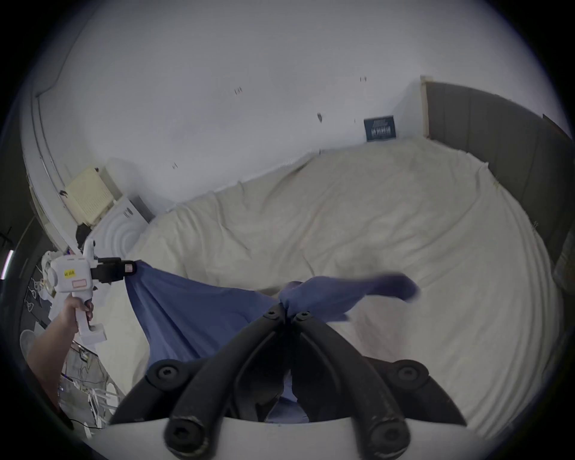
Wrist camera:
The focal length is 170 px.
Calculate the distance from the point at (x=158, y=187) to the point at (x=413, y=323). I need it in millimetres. around 1617 mm
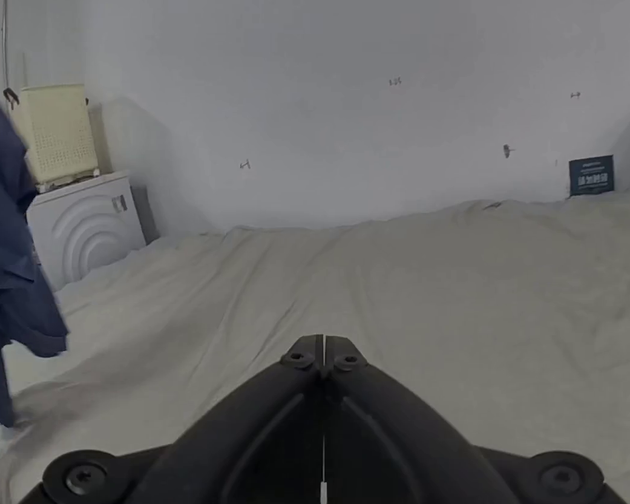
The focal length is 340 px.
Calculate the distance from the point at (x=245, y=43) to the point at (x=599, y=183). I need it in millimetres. around 1411 mm
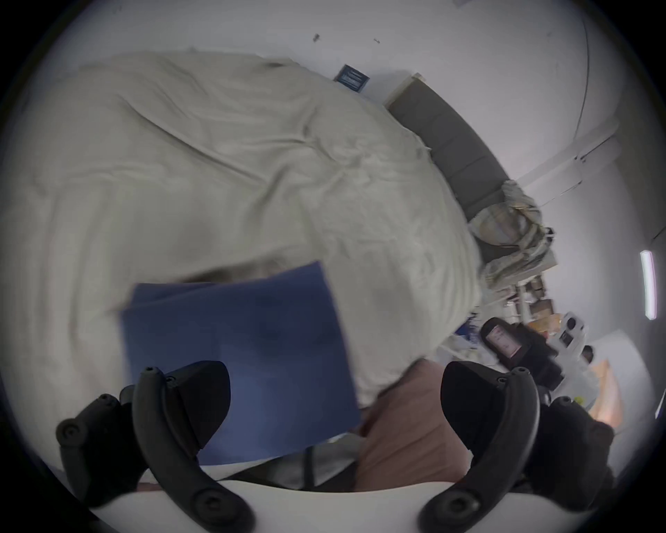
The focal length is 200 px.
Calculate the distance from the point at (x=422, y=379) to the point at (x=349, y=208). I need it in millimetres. around 338 mm
